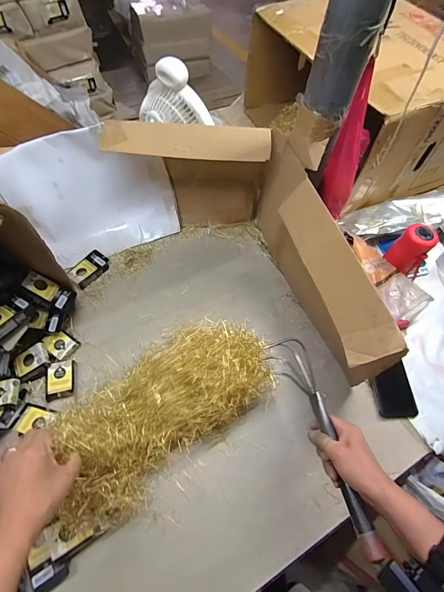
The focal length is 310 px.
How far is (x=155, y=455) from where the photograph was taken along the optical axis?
1.788ft

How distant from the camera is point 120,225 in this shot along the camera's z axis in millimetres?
824

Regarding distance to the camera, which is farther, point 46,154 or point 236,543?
point 46,154

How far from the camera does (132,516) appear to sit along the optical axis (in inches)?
20.73

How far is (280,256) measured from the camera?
802mm

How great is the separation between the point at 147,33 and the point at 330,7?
2289 millimetres

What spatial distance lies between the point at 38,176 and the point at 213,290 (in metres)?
0.493

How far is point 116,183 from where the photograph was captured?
0.779 meters

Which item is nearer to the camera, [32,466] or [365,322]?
[32,466]

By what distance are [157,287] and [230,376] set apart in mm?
338

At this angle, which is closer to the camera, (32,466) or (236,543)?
(32,466)

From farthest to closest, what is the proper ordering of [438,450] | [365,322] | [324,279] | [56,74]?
[56,74]
[438,450]
[324,279]
[365,322]

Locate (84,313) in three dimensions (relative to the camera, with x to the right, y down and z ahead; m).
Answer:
(-0.319, 0.041, 0.723)

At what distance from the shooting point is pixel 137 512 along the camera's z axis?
1.735 ft

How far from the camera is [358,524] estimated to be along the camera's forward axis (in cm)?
40.7

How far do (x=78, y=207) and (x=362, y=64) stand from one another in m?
0.670

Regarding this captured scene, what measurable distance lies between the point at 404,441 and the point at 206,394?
413mm

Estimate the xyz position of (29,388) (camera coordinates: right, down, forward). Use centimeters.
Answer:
(-39.0, 18.7, 62.6)

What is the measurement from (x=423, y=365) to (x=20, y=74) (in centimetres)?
146.1

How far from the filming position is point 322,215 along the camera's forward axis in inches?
21.65

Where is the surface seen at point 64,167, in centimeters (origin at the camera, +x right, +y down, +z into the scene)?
(-37.4, -30.7, 73.7)

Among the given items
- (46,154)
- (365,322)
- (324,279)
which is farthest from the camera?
(46,154)

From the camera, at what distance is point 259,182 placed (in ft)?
2.726
